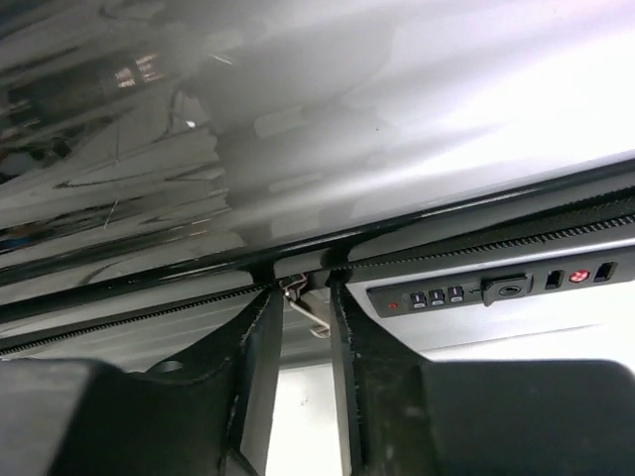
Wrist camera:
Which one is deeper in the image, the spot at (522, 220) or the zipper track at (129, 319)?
Looks like the zipper track at (129, 319).
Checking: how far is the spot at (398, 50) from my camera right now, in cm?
Around 8.4 centimetres.
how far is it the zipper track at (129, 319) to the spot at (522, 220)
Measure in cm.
It's about 14.7 centimetres.
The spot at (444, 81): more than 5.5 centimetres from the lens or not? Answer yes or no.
Yes
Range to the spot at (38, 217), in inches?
Depth: 4.7 inches.
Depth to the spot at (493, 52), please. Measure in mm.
I'd say 83 millimetres.
